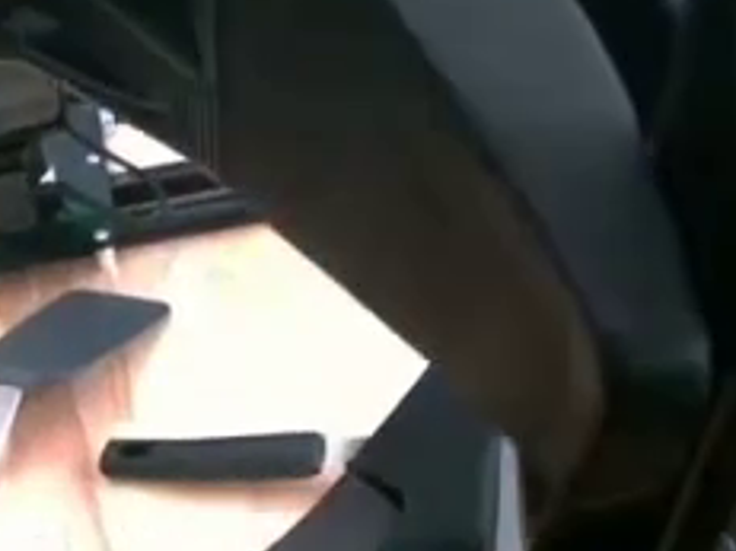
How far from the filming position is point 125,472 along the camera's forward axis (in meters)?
0.559

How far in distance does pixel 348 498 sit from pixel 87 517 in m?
0.501

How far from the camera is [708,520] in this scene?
63 millimetres

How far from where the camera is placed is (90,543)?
52.7cm

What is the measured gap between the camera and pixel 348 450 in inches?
22.37

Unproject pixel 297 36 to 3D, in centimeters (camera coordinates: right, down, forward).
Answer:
(-0.4, -1.5, 6.5)

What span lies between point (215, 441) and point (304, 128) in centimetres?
50.1

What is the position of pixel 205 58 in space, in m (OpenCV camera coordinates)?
(-0.012, -0.016, 0.075)

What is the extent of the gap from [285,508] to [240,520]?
0.023m

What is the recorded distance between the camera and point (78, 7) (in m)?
0.086

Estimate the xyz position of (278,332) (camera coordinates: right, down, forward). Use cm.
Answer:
(-5.5, 3.5, 65.2)

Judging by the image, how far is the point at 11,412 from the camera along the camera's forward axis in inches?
23.76

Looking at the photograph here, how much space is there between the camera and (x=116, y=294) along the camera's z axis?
68.7cm

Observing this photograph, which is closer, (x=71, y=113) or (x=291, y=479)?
(x=291, y=479)

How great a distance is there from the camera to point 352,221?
2.78 inches

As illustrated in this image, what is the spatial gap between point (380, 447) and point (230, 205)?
0.685 meters

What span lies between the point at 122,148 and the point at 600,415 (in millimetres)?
809

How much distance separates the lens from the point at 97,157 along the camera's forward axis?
75.8 centimetres

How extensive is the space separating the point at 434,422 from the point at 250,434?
1.581 feet
